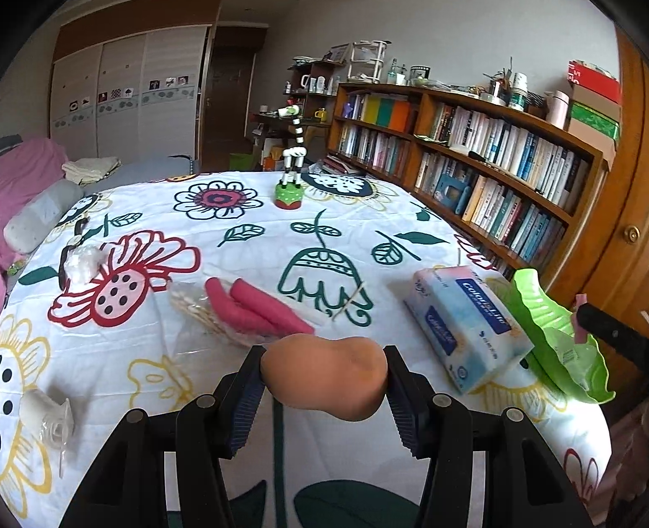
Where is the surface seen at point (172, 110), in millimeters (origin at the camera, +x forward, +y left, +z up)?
(2475, 1936, 2013)

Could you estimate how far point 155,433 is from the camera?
57 mm

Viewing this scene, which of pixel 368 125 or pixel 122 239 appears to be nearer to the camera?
pixel 122 239

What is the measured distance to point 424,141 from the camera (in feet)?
3.321

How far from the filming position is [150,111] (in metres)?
2.311

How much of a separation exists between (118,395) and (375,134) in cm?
162.6

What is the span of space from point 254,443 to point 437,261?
33.2cm

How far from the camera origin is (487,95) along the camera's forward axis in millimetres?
720

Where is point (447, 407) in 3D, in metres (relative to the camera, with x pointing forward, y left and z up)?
(0.068, -0.040, -0.046)

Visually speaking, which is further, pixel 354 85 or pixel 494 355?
pixel 354 85

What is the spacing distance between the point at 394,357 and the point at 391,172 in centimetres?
141.4

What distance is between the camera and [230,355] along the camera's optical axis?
18.4 cm

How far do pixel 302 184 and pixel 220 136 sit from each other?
4.588 metres

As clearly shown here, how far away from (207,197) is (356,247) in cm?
26.2

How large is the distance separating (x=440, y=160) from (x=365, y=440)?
1.206m

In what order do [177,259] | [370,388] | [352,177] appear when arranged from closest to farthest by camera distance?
[370,388] < [177,259] < [352,177]

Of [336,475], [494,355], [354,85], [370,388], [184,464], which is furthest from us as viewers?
[354,85]

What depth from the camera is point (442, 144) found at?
0.981 m

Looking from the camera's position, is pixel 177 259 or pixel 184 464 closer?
pixel 184 464

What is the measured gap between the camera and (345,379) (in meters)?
0.092

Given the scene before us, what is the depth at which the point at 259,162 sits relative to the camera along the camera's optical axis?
274.8 cm

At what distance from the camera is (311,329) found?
0.188 metres

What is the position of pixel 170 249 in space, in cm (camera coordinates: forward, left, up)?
(26.9, 18.3, 2.0)
